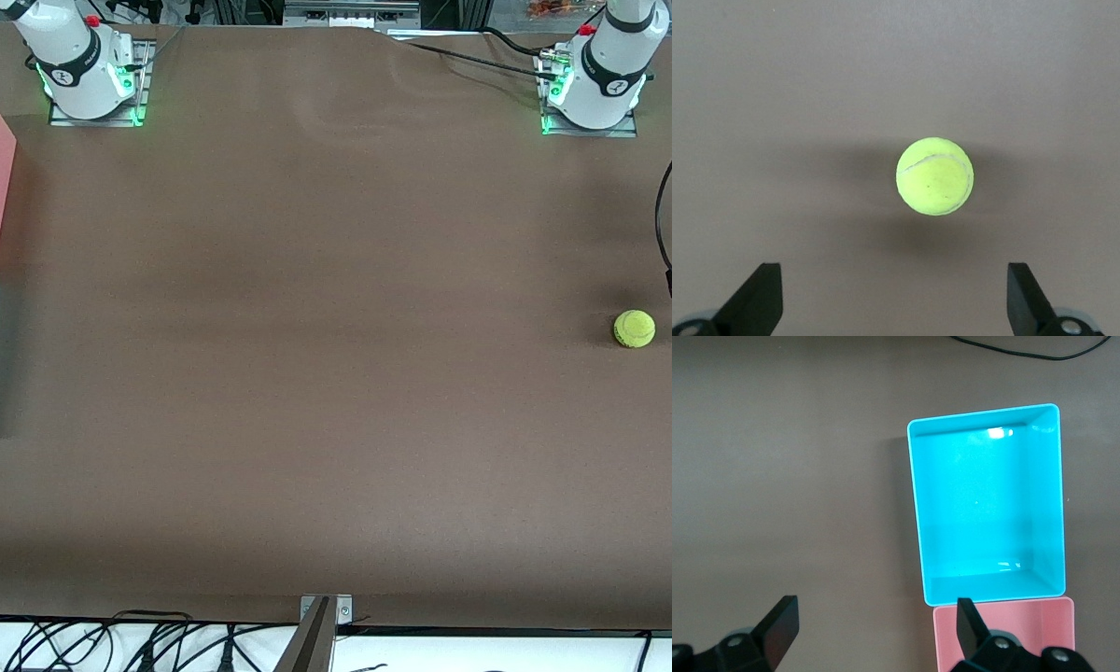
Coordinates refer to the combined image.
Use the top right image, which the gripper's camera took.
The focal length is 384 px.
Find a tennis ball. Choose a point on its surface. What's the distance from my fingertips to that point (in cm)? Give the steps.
Where the fingertips would meet: pixel (895, 269), depth ≈ 16.4 cm
Tennis ball: pixel (933, 176), depth ≈ 30.4 cm
Forward = object depth - fingertip depth = 30.4 - 16.4 = 14.0 cm
Right of the fingertips ≈ 2.2 cm
Down from the fingertips ≈ -2.2 cm
Straight-line distance = √(forward² + right² + down²) = √(14.0² + 2.2² + (-2.2)²) = 14.3 cm
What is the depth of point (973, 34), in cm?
34.1
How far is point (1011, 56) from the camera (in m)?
0.34
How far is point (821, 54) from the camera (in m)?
0.35
